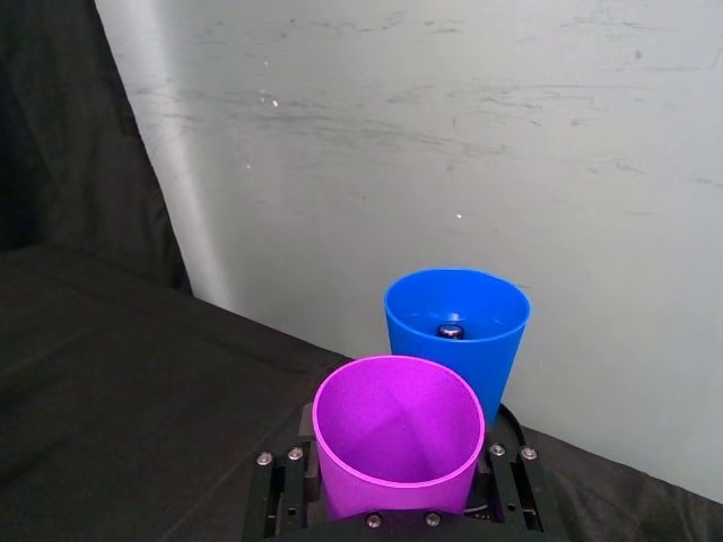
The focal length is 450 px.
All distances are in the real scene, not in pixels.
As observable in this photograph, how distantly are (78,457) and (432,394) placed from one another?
1.088 feet

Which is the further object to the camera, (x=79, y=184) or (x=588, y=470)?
(x=79, y=184)

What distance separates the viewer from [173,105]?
841mm

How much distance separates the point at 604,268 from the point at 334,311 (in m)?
0.479

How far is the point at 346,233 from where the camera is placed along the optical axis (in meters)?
0.756

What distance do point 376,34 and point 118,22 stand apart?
0.536m

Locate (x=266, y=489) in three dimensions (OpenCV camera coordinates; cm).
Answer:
(-2.8, 6.3, 12.8)

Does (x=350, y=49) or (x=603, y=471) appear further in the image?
(x=350, y=49)

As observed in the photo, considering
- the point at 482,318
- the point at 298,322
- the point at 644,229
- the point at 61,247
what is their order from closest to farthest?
1. the point at 482,318
2. the point at 644,229
3. the point at 61,247
4. the point at 298,322

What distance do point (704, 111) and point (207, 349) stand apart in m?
0.553

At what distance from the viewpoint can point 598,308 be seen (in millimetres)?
584

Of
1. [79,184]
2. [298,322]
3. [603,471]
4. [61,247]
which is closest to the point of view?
[603,471]

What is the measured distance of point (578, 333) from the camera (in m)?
0.615

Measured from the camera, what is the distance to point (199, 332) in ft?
1.577

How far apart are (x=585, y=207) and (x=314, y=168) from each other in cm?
40.8

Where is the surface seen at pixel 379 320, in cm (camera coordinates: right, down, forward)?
(3.3, 8.8, 81.1)

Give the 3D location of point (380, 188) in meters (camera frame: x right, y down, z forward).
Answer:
(0.029, -0.128, 0.679)

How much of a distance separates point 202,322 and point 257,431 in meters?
0.181

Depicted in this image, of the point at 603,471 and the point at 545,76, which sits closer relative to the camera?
the point at 603,471

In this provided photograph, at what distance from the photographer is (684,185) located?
0.474 metres

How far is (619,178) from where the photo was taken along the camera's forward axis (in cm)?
50.3

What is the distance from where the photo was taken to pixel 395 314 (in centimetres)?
21.4

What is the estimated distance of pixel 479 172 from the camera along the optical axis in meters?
0.586
